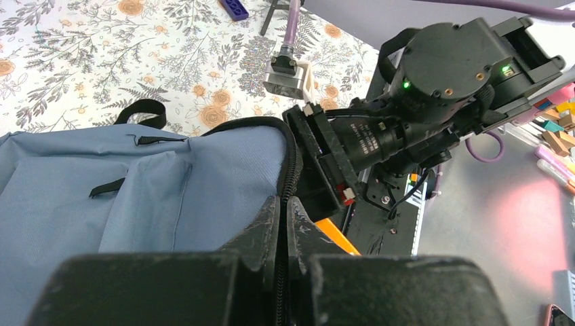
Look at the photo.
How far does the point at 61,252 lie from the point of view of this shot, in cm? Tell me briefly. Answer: It's about 29.6 cm away.
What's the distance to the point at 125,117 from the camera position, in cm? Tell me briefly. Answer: That's 42.8 cm.
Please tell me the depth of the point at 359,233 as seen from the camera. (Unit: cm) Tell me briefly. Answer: Its depth is about 47.2 cm.
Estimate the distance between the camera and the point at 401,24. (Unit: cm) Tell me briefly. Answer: The camera is 65.1 cm from the point at 401,24.
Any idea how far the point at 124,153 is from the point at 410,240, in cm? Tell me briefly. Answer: Roughly 45.2 cm in a straight line.
